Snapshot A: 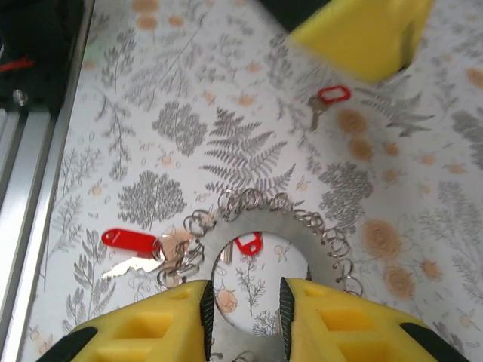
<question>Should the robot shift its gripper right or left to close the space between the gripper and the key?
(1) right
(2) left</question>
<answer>(1) right</answer>
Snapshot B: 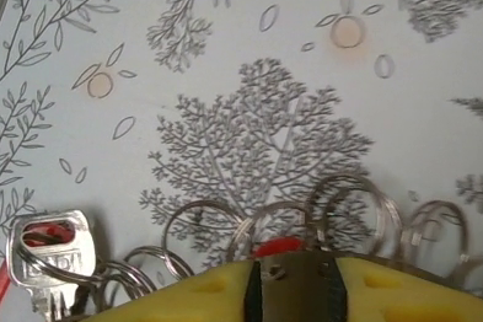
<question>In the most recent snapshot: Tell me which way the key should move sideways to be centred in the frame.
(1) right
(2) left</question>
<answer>(1) right</answer>
